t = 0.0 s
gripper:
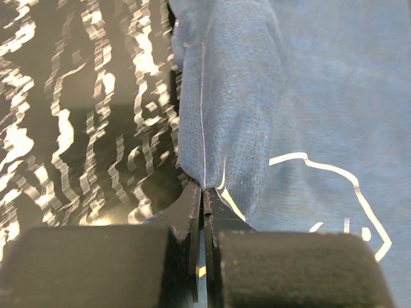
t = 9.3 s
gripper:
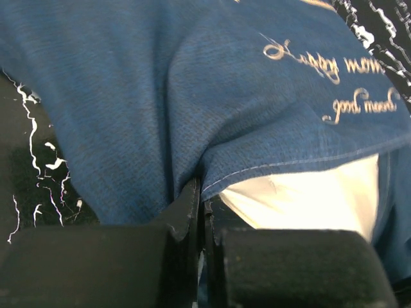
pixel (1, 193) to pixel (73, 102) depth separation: 59 mm
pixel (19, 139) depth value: 251 mm
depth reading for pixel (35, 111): 260 mm
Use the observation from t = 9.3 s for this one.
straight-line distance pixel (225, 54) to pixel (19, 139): 221 mm
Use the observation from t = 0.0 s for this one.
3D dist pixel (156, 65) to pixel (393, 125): 372 mm
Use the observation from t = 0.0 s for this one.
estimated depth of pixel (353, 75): 394 mm
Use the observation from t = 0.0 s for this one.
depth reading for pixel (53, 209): 284 mm
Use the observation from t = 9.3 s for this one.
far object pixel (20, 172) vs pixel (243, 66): pixel (20, 172)
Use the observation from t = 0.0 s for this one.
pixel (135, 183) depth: 306 mm
